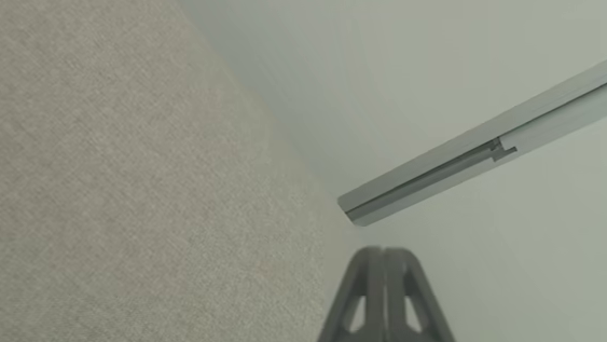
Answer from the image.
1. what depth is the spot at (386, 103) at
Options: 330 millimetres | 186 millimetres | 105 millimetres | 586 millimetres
586 millimetres
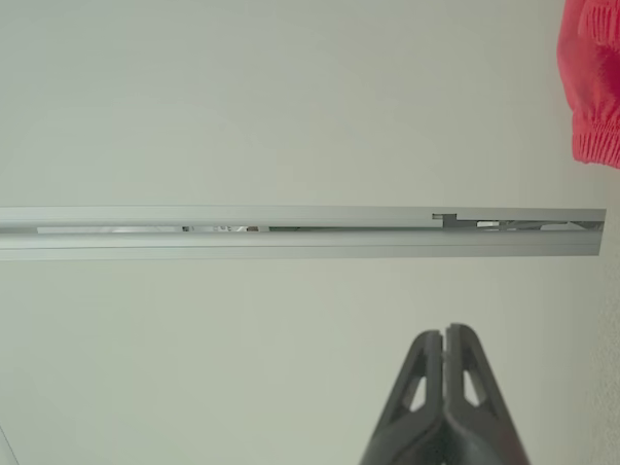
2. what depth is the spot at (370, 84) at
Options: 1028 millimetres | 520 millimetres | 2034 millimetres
520 millimetres
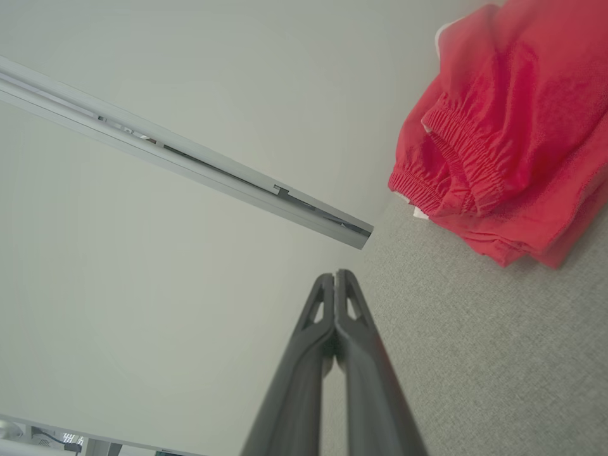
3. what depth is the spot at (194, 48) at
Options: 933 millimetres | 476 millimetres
476 millimetres
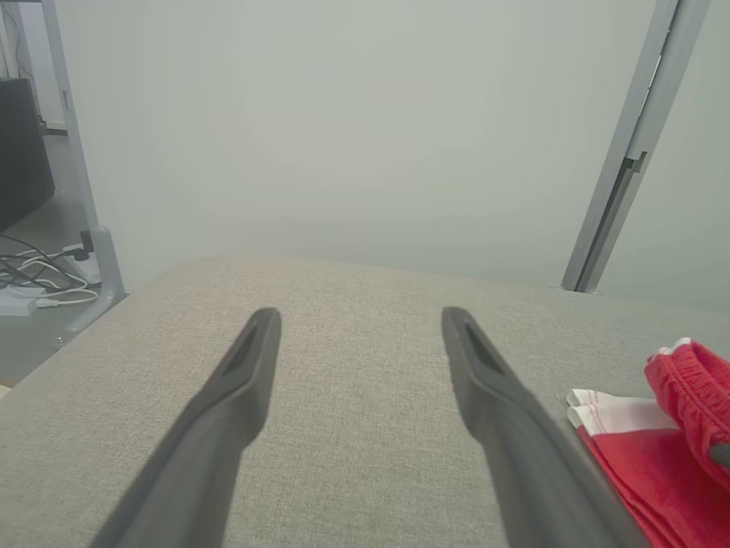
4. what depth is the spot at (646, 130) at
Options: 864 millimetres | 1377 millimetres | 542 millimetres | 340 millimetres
542 millimetres
